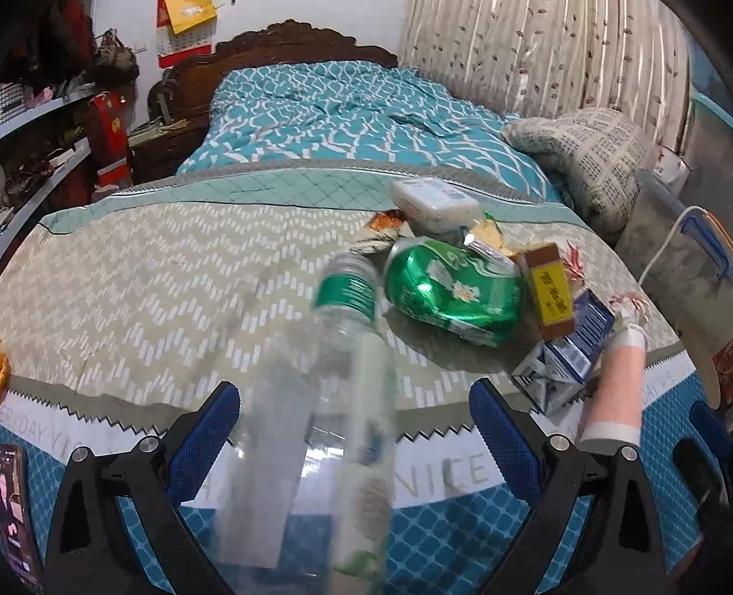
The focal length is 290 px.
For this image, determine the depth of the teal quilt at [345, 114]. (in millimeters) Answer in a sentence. Along the camera's viewing axis, the teal quilt at [345, 114] is 890 mm out.
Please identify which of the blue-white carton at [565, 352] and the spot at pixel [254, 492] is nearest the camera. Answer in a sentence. Of the blue-white carton at [565, 352] and the spot at pixel [254, 492], the one in front from the camera's view is the spot at pixel [254, 492].
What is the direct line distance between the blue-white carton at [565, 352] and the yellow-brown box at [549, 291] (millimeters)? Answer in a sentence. The direct distance between the blue-white carton at [565, 352] and the yellow-brown box at [549, 291] works out to 42 mm.
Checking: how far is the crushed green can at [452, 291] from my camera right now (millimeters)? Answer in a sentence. Looking through the camera, the crushed green can at [452, 291] is about 193 mm away.
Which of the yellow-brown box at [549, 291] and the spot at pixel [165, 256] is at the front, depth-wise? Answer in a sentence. Looking at the yellow-brown box at [549, 291] and the spot at pixel [165, 256], what sits nearer the lens is the yellow-brown box at [549, 291].
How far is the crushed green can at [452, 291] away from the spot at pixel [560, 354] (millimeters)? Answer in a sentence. A string stretched from the crushed green can at [452, 291] to the spot at pixel [560, 354] would measure 87 mm.
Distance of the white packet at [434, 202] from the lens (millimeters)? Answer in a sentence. In this image, the depth of the white packet at [434, 202] is roughly 270 mm.
